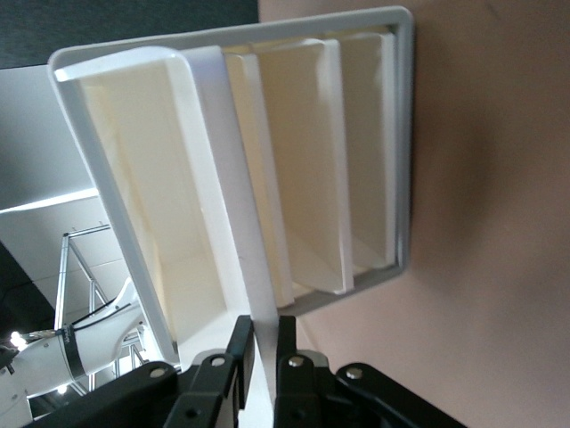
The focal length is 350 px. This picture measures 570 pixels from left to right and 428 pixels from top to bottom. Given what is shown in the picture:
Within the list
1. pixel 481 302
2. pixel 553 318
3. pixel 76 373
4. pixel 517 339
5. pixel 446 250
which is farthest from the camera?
pixel 76 373

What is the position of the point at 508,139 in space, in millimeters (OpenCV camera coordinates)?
(163, -58, 252)

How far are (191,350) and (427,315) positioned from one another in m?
0.27

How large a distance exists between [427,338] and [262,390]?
0.31 meters

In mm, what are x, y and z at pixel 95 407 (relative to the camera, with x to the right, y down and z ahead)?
(-53, 53, 95)

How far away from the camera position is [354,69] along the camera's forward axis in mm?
314

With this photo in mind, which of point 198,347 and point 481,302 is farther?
point 198,347

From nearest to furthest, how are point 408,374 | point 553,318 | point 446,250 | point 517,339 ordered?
point 553,318
point 517,339
point 446,250
point 408,374

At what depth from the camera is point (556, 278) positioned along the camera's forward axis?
245 mm

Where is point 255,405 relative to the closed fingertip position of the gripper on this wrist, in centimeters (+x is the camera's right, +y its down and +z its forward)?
(-0.6, 3.4, 1.2)

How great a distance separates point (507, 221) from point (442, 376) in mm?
226

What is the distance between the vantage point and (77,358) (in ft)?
1.80

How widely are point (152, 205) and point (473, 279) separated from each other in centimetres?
30.9

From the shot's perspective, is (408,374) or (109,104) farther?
(408,374)

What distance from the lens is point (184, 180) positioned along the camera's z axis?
0.32 metres

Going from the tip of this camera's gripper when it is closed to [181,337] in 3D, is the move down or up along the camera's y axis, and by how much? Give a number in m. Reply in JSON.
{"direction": "down", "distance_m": 0.058}

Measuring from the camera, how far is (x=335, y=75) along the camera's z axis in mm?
288

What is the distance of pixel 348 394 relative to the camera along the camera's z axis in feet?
0.34

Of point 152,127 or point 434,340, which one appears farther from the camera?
point 434,340

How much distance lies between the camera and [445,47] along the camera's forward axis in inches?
11.23

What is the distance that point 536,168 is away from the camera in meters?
0.24

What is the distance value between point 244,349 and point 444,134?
0.27 meters

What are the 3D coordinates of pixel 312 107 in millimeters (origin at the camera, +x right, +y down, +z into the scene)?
(23, -103, 323)

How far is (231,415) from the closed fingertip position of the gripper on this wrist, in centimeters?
5.5

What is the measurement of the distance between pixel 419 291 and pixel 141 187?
32.3 centimetres

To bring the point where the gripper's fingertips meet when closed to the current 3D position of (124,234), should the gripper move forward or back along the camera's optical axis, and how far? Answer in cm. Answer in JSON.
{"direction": "forward", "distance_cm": 11.4}

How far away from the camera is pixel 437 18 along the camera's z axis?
285mm
